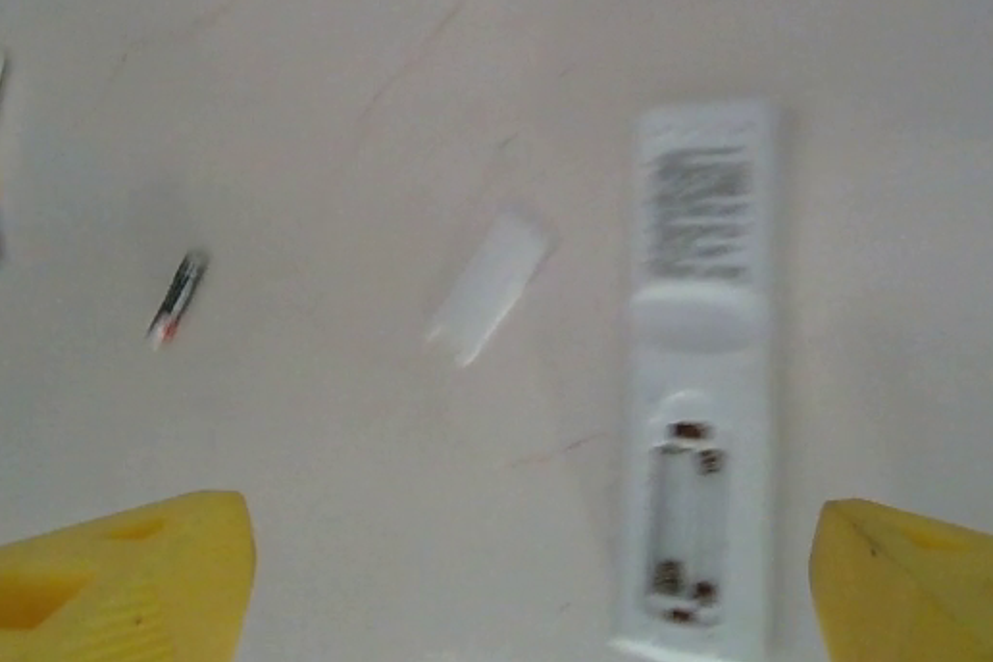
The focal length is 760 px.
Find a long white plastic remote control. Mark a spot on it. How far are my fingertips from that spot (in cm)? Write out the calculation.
Where the fingertips would meet: at (534, 532), depth: about 9.4 cm
Long white plastic remote control: at (701, 455), depth: about 23.4 cm
Ahead = object depth - fingertip depth = 23.4 - 9.4 = 14.0 cm
Right of the fingertips: about 5.4 cm
Down from the fingertips: about 2.6 cm
Straight-line distance = sqrt(ahead^2 + right^2 + down^2) = sqrt(14.0^2 + 5.4^2 + 2.6^2) = 15.2 cm
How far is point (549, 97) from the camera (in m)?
0.289
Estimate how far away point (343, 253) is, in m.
0.318
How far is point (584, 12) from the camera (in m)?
0.287
